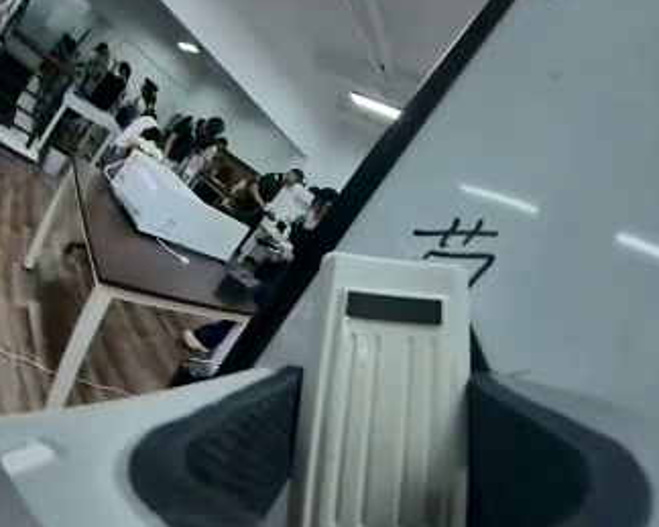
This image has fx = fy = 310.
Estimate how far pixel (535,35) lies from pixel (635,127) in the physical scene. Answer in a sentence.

Going straight from pixel (635,127) to pixel (535,35) covers 101 mm.

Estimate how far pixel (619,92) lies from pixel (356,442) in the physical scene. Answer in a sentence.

Going straight from pixel (356,442) to pixel (619,92) covers 208 mm.

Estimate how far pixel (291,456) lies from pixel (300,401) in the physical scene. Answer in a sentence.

Going straight from pixel (300,401) to pixel (291,456) covers 19 mm.

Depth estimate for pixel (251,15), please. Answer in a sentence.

Pixel (251,15) sits 3396 mm from the camera.

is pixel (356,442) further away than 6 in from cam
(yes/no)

No

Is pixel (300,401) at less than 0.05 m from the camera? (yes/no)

No

